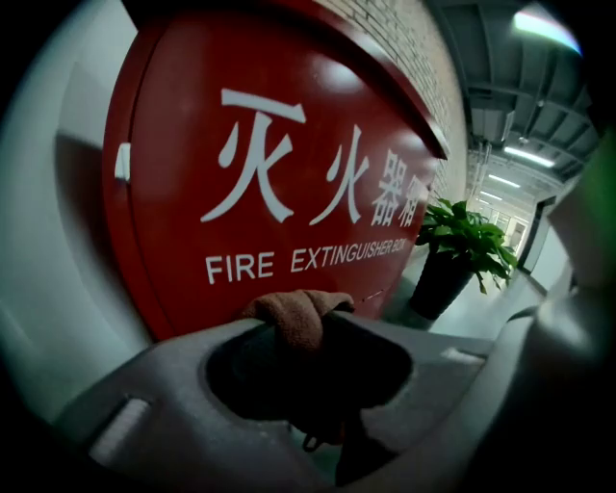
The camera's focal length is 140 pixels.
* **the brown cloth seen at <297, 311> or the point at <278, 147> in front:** point at <278, 147>
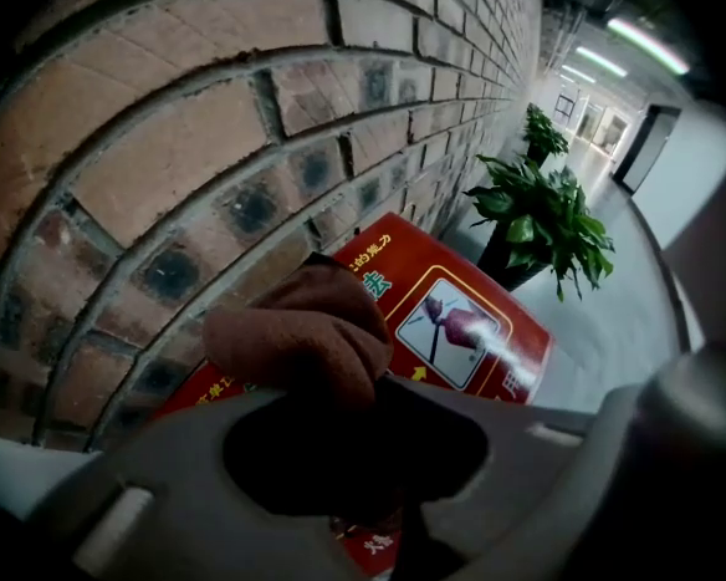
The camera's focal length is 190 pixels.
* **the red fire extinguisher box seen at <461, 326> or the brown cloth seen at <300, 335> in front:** brown cloth
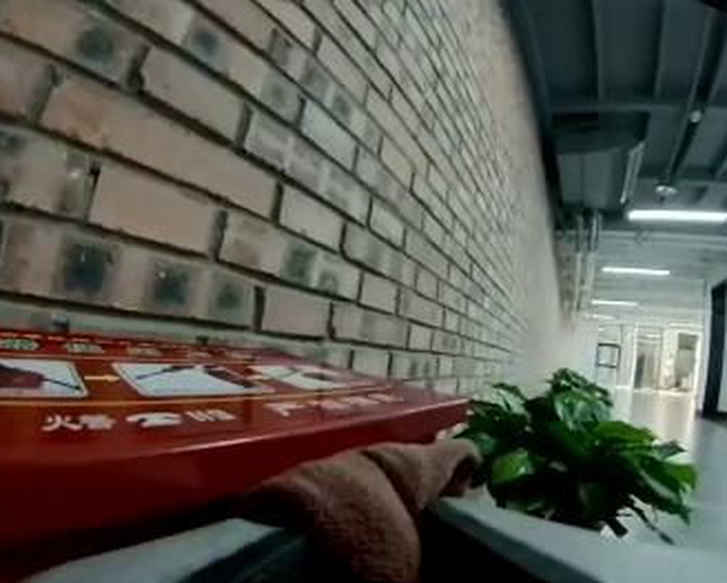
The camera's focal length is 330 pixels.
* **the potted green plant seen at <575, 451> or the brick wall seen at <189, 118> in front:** brick wall
